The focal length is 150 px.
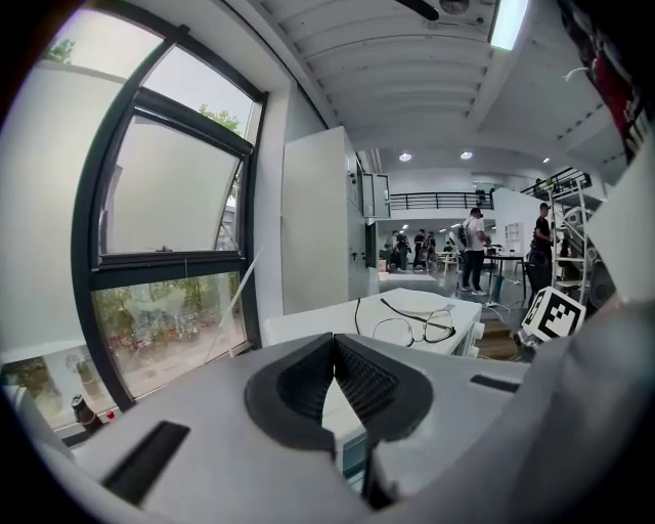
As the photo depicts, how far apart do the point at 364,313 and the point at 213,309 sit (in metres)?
1.085

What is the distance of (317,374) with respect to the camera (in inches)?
3.02

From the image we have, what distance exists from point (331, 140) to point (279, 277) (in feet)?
2.858

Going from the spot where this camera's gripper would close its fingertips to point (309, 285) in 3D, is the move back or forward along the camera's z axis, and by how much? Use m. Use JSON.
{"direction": "forward", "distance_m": 0.739}

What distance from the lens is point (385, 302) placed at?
0.297 m

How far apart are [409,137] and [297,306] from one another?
238.0 centimetres

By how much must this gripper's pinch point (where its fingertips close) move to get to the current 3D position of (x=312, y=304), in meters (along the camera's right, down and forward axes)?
(-0.104, 0.210, 0.736)

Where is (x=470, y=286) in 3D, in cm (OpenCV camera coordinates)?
(277.4, 56.0, 240.6)

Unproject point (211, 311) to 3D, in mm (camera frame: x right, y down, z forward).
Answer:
(-804, 367, 868)

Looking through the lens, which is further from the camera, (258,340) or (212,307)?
(258,340)

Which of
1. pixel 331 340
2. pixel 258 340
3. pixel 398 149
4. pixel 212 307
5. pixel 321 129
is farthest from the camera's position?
pixel 398 149

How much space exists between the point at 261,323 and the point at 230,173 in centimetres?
113.1

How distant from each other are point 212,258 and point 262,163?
2.404 feet

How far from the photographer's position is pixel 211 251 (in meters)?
0.759

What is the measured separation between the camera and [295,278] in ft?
2.895

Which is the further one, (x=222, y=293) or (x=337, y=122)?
(x=337, y=122)

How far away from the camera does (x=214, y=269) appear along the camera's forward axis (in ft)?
2.484

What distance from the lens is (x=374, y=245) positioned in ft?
4.346

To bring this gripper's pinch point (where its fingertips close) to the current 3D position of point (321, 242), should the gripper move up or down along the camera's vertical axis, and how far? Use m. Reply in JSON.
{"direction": "up", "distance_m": 0.137}

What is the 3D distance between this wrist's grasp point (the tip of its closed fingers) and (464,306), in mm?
333

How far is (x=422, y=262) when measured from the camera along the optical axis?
478.0cm

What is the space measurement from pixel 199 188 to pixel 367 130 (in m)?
2.189

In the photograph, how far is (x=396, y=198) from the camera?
565.8 cm

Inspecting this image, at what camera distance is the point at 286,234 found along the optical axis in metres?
0.894

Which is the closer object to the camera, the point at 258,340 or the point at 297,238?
the point at 297,238

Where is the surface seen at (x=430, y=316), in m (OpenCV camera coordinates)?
(0.181, 0.107, 0.240)

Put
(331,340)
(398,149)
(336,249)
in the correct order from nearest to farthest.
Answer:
(331,340) < (336,249) < (398,149)
